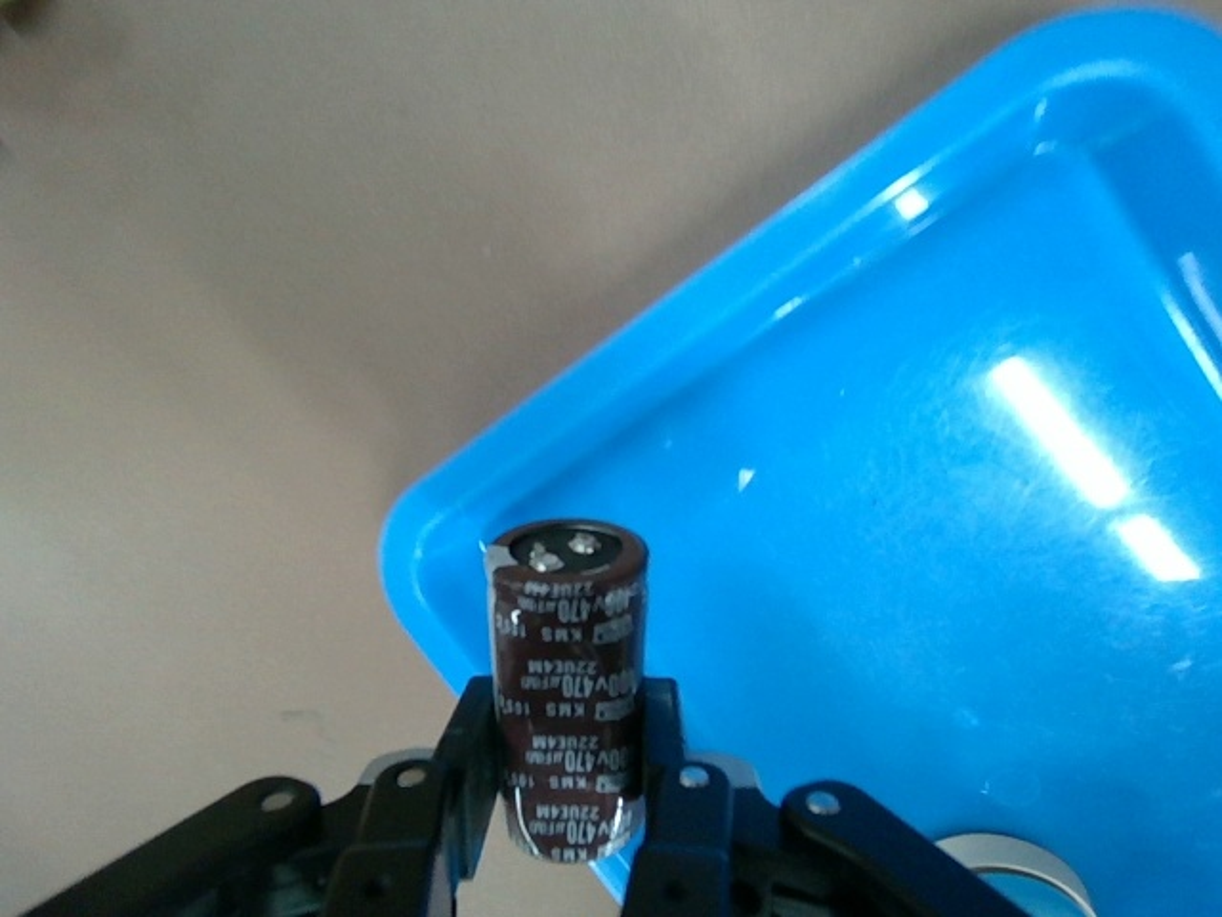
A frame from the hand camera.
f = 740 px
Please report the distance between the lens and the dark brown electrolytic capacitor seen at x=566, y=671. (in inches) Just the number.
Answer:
5.0
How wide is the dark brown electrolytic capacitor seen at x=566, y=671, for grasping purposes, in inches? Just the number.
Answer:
1.0
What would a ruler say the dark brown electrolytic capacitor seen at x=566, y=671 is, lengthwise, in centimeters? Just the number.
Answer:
6.5
